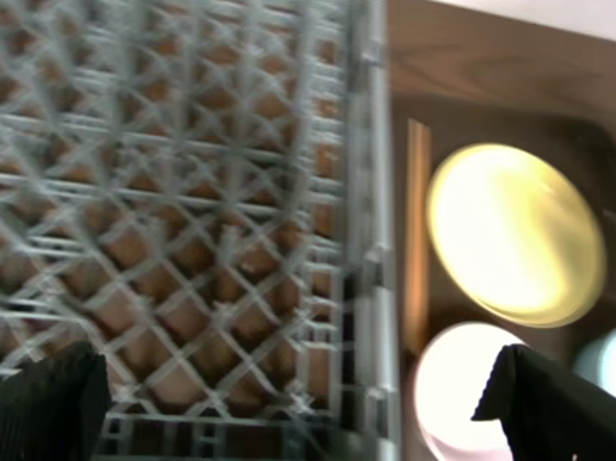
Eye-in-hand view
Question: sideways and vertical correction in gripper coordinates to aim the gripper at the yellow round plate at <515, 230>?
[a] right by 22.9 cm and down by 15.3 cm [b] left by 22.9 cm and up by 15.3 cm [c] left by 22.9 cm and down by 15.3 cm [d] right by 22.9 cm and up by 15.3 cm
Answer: [a]

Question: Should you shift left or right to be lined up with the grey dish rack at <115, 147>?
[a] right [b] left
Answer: [b]

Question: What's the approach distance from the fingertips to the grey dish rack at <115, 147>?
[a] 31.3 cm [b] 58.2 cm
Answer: [a]

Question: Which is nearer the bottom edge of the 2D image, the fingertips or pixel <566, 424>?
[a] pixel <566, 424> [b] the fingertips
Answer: [a]

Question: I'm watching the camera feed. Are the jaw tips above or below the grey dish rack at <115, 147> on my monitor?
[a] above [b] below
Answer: [b]

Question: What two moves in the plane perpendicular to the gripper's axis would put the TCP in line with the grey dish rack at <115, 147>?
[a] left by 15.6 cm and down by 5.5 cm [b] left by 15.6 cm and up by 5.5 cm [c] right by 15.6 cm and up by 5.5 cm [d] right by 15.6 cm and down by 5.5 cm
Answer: [a]

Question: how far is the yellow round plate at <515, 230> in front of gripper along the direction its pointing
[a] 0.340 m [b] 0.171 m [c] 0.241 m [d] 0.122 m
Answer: [a]

